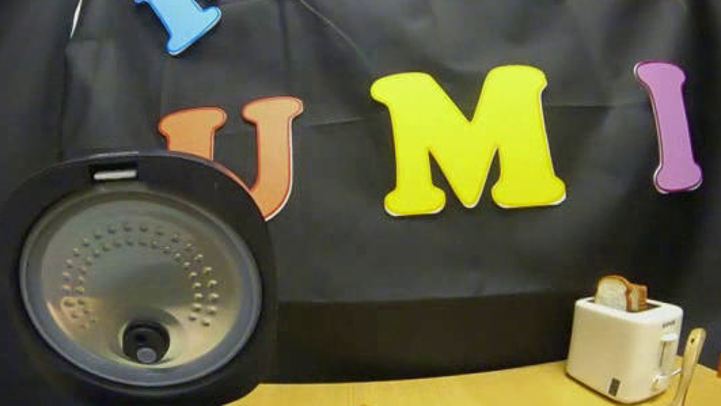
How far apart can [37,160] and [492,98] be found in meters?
0.983

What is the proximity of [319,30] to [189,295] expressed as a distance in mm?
730

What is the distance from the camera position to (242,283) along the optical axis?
0.308m

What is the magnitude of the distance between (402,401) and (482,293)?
9.91 inches

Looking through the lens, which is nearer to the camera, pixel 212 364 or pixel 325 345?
pixel 212 364

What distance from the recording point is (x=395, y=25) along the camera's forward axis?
79.7cm

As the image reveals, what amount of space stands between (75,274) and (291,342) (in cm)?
54.6

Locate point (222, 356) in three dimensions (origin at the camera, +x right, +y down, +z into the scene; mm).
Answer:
(-107, 140, 313)

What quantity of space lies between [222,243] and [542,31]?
78.0cm

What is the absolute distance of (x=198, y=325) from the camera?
309 millimetres

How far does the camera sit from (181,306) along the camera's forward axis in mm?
303

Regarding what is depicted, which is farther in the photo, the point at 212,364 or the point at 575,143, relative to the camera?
the point at 575,143

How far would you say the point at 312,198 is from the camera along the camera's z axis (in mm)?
796

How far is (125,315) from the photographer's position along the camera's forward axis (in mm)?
291

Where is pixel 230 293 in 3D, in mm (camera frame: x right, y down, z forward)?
(-97, 79, 309)

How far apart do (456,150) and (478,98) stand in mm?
119

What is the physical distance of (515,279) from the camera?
0.737 m

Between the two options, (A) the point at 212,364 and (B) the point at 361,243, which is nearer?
(A) the point at 212,364

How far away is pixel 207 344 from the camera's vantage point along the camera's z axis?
311 millimetres

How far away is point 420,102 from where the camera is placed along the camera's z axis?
0.772m

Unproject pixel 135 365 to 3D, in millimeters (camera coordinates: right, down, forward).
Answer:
(-179, 153, 294)
